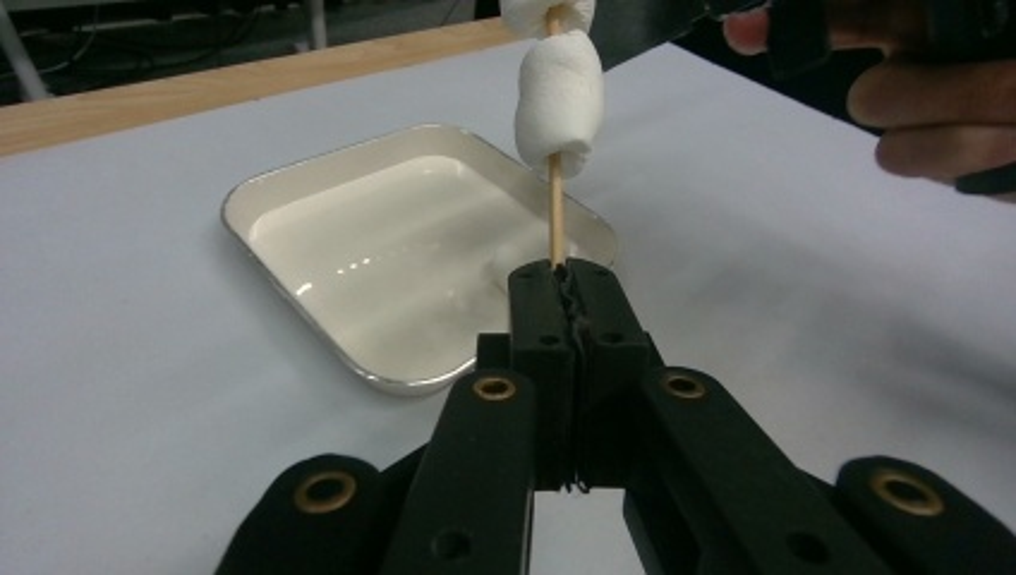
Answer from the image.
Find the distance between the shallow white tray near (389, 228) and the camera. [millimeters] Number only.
271
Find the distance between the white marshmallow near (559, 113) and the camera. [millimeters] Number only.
142
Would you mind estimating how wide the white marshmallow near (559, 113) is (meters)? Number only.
0.024
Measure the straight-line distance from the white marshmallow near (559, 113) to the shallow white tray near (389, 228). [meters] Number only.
0.151
